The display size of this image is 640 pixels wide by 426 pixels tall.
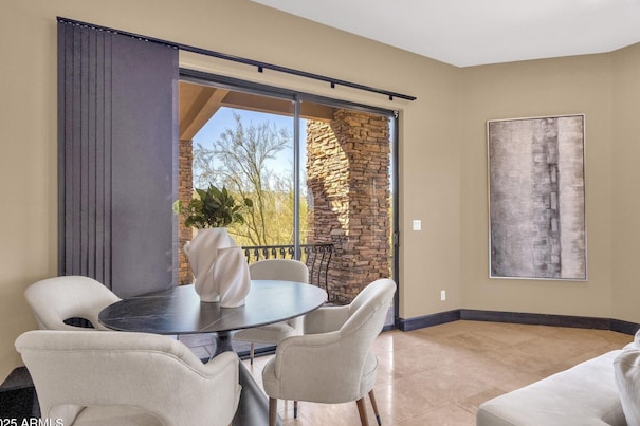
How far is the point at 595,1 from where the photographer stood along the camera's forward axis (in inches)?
120

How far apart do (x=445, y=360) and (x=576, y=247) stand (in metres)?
2.19

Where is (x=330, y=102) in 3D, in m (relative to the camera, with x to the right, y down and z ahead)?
(0.11, -1.10, 3.66)

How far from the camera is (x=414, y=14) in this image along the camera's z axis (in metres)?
3.30

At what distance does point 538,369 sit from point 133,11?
4.12 meters

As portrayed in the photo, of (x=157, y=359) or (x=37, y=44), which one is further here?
(x=37, y=44)

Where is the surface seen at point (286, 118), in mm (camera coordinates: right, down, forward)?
(-313, -874, 3425)

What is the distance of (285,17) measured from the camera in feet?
10.7

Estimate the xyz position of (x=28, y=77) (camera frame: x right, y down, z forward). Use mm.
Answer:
(-1833, -850, 2344)

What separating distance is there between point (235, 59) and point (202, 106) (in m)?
0.47

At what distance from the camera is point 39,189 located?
2370 millimetres

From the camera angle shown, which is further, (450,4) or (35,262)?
(450,4)

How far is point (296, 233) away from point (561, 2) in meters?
3.02

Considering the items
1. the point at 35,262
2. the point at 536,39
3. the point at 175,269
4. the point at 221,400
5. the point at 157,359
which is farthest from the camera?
the point at 536,39

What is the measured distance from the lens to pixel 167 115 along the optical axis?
9.10 ft

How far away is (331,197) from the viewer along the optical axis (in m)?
3.76

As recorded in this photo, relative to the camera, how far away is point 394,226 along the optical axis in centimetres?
408

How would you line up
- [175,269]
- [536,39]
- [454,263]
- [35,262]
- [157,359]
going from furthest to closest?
[454,263], [536,39], [175,269], [35,262], [157,359]

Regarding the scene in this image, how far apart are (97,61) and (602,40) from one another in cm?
461

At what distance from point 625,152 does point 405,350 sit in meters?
3.15

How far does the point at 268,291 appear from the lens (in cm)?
227

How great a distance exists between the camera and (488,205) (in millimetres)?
4360
